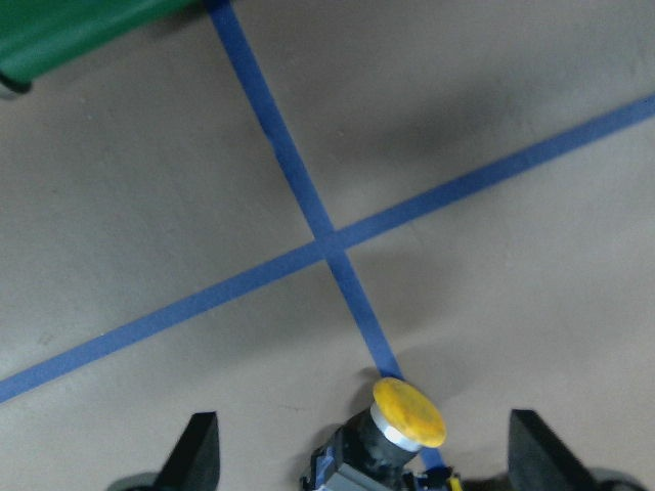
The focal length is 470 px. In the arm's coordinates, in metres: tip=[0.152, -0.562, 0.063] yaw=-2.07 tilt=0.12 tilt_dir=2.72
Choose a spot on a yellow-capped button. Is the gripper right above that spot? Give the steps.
Yellow-capped button: at (405, 408)
Spot straight below the gripper: (354, 333)
Offset right in the picture ≈ 0.021 m
Offset up in the picture ≈ -0.025 m
Picture right, in the arm's axes = (cos(yaw), sin(yaw)) = (cos(-2.07), sin(-2.07)) = (-0.479, -0.878)
Picture up, in the arm's axes = (-sin(yaw), cos(yaw)) = (0.878, -0.479)
Move = offset right × picture right + offset up × picture up = 0.021 × (-0.479, -0.878) + (-0.025) × (0.878, -0.479) = (-0.032, -0.006) m
Goal = tip + move = (0.152, -0.562) + (-0.032, -0.006) = (0.120, -0.568) m
Length of the move = √((-0.032)² + (-0.006)²) = 0.033 m
Lined up (within 0.02 m)? 0.033 ≥ 0.02, so no
